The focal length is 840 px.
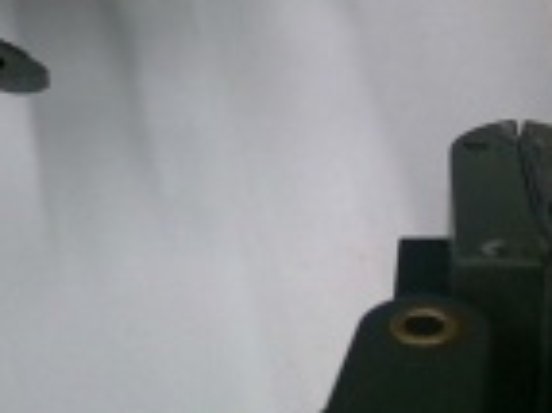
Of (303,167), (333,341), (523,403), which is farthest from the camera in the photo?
(303,167)

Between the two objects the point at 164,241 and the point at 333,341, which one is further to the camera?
the point at 164,241

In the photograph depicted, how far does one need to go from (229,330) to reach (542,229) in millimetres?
213

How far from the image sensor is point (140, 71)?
0.331 meters

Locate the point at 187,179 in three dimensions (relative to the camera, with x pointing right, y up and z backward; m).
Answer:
(-0.030, 0.010, -0.312)

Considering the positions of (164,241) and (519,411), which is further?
(164,241)

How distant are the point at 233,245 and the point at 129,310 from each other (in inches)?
1.58

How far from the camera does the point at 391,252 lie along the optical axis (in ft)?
0.938

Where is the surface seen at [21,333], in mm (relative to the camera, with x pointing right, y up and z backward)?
(-82, -42, -306)

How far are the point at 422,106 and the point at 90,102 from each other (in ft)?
0.409

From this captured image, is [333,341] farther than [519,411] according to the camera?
Yes

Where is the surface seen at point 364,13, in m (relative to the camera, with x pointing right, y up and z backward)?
(0.035, 0.074, -0.319)

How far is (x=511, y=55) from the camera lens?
0.300 meters

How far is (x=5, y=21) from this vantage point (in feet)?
1.151

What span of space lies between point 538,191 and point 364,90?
216 millimetres

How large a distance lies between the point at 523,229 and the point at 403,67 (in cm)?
23.0

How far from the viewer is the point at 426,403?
0.065m

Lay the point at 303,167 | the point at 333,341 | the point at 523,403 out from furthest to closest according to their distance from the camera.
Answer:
the point at 303,167, the point at 333,341, the point at 523,403

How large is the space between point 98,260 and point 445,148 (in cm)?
12.7

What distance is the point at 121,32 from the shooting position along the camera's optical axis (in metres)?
0.339

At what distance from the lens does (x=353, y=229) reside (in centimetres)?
29.2

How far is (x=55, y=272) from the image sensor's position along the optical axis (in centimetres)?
31.1

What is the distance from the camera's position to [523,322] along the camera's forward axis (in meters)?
0.080
